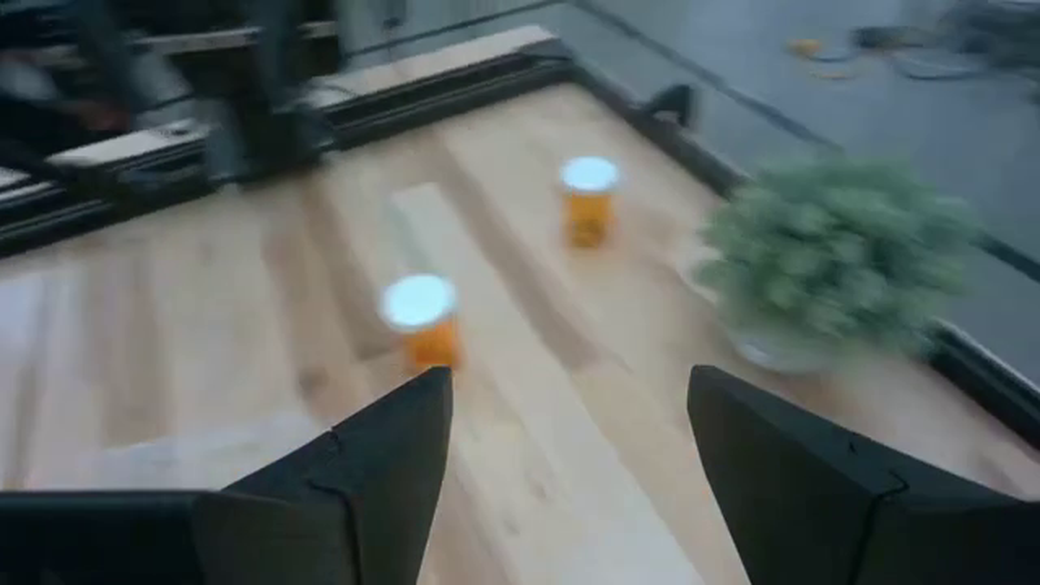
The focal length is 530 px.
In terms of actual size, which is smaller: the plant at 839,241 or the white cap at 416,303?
The white cap.
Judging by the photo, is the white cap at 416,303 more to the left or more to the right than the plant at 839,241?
Left.
